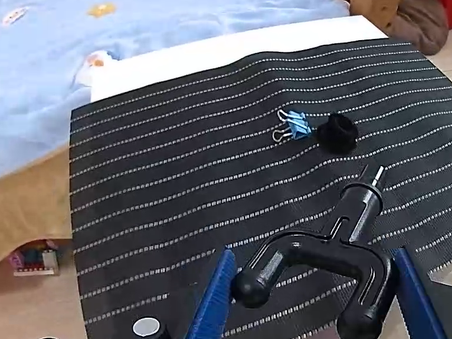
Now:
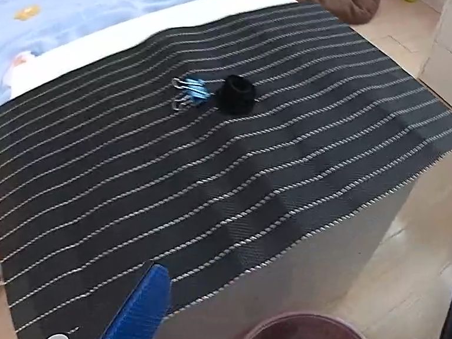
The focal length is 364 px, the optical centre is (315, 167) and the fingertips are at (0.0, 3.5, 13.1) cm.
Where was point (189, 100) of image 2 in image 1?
[291, 133]
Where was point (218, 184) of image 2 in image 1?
[319, 222]
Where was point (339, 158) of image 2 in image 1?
[434, 208]
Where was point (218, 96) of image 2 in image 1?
[320, 133]
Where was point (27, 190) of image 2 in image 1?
[110, 201]
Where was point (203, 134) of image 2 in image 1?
[305, 171]
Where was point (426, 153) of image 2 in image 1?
out of view
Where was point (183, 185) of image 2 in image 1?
[285, 220]
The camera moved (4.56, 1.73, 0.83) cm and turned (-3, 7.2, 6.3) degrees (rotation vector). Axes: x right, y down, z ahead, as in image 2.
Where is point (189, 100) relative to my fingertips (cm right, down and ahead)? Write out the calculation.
Match in image 1: (291, 133)
Lens distortion: too large to triangulate
Estimated depth ≈ 30.6 cm
Right of the camera ≈ -11.2 cm
Down from the camera ≈ -6.0 cm
Offset = (right, down, depth) − fingertips = (-11.2, -6.0, 30.6) − (0.0, 3.5, 13.1) = (-11.2, -9.5, 17.5) cm
Between the fingers? no
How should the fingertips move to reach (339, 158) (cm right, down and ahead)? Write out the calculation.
Match in image 1: (434, 208)
Lens distortion: too large to triangulate
Estimated depth ≈ 29.5 cm
Right of the camera = (x − centre x) × depth / focal length = (339 − 315) × 29.5 / 364 = 1.9 cm
Down from the camera = (y − centre y) × depth / focal length = (158 − 167) × 29.5 / 364 = -0.7 cm
Offset = (right, down, depth) − fingertips = (1.9, -0.7, 29.5) − (0.0, 3.5, 13.1) = (1.9, -4.2, 16.4) cm
Between the fingers? no
